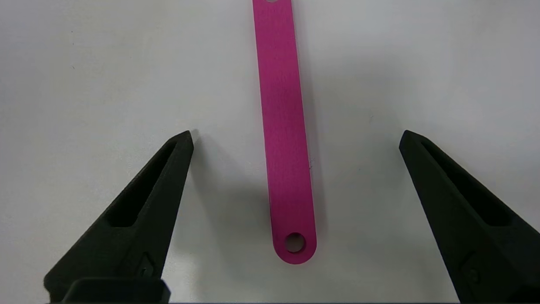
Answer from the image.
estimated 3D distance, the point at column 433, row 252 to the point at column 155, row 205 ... 12 centimeters
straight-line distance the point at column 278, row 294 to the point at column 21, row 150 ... 14 centimeters
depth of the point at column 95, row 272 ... 7 centimeters
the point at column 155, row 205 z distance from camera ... 9 centimeters
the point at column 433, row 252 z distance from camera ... 12 centimeters
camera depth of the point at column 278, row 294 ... 12 centimeters
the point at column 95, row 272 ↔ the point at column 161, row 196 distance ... 3 centimeters
